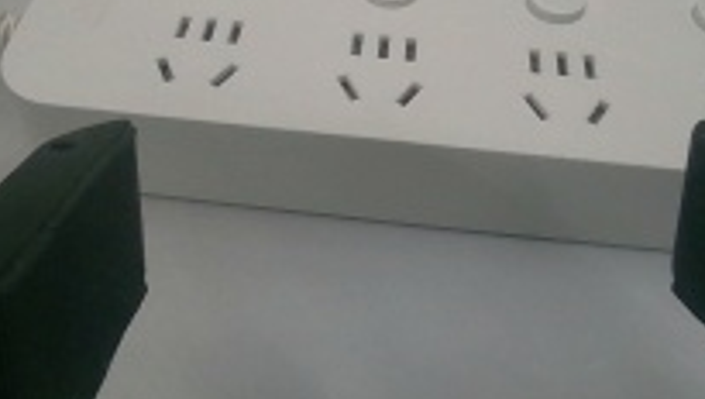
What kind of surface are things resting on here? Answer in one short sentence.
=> They are on a plain, smooth grey surface.
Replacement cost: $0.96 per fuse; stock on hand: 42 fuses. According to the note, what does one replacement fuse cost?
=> $0.96 per fuse
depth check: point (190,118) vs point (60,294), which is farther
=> point (190,118)
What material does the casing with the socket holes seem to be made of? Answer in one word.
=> Plastic
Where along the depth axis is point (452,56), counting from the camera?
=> around 17.4 cm
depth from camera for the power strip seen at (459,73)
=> around 17.1 cm
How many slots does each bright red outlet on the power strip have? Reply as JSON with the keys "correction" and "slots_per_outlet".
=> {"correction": "The outlets are white, not bright red.", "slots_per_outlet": 5}
